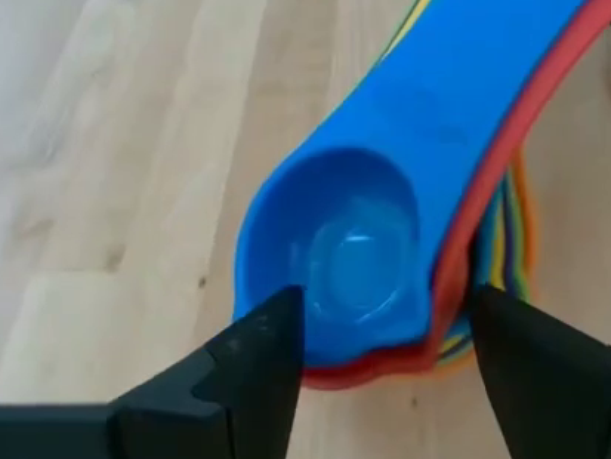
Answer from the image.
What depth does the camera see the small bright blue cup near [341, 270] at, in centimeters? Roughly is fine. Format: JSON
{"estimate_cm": 11}
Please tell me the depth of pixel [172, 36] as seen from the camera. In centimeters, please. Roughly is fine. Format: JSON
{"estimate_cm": 32}
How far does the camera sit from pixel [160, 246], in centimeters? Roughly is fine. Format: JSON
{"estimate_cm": 24}
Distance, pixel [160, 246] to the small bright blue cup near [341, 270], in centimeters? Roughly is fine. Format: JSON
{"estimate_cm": 15}
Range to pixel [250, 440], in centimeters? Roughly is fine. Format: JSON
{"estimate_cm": 7}
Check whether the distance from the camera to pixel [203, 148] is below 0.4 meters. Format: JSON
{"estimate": true}
